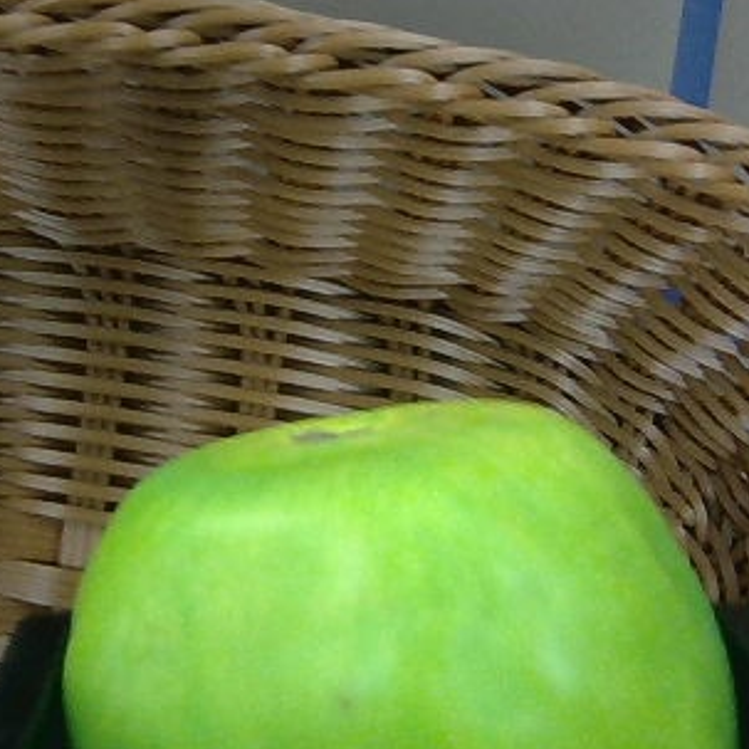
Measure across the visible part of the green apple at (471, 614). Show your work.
Real size: about 7.7 cm
Edge pixels: (75, 614), (713, 614)
Size in pixels = 713 - 75 = 638 px
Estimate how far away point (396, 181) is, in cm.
23.0
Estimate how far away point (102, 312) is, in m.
0.252
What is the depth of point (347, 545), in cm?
12.9
